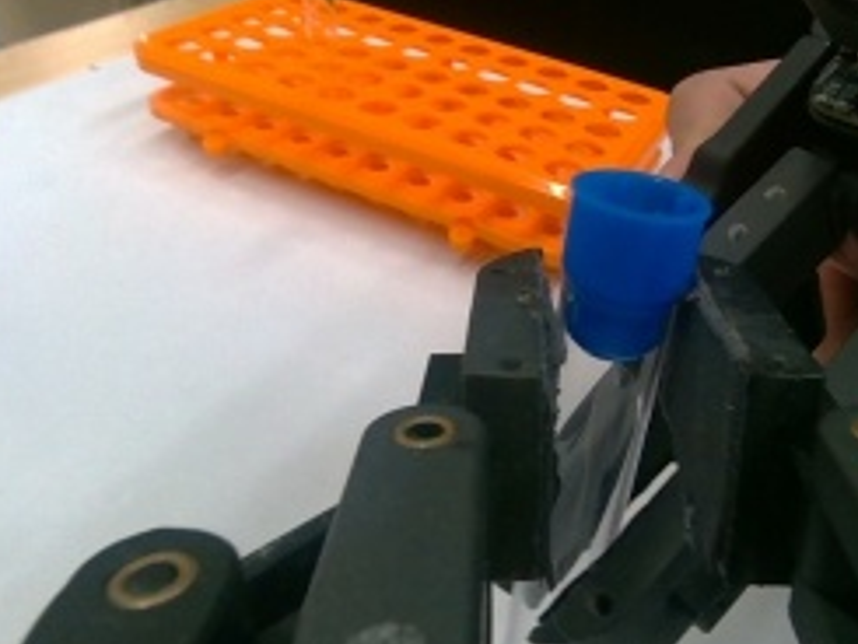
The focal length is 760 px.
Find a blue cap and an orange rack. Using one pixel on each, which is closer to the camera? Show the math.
Blue cap: at (646, 257), depth: about 9.1 cm
Orange rack: at (439, 120), depth: about 33.2 cm
Depths: 9.1 < 33.2
Answer: blue cap
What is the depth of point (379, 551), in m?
0.06
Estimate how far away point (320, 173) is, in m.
0.35
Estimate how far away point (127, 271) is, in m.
0.30
